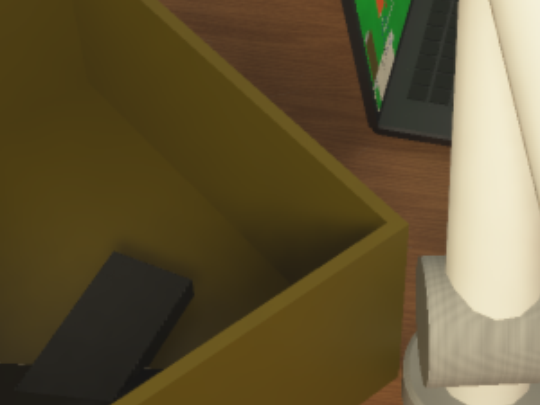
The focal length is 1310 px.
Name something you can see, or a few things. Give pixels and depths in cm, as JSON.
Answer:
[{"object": "box", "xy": [107, 335], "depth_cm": 93.8}]

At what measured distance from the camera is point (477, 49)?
706 millimetres

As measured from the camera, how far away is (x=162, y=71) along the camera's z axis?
0.98m

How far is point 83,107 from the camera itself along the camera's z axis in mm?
1114

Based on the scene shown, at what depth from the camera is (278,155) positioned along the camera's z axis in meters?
0.89

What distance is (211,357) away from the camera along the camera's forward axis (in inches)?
29.48

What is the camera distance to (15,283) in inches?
39.24
